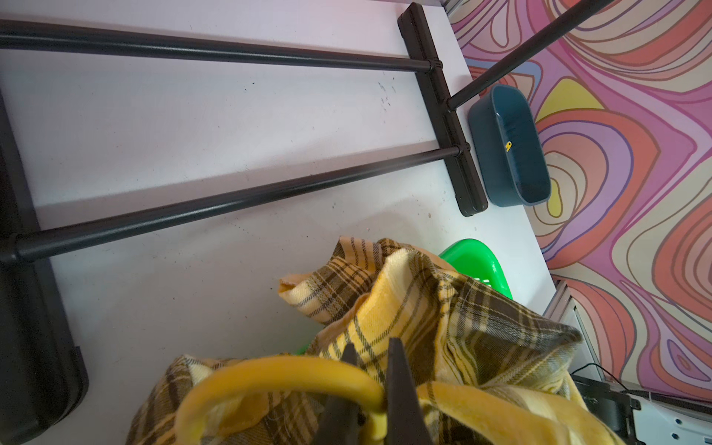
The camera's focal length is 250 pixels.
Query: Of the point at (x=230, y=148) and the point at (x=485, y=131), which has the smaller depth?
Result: point at (x=230, y=148)
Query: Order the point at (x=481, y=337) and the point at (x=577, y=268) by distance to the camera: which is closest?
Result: point at (x=481, y=337)
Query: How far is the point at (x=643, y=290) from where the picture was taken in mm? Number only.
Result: 537
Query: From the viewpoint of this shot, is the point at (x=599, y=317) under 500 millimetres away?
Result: No.
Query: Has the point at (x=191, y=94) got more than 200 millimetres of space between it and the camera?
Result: Yes.
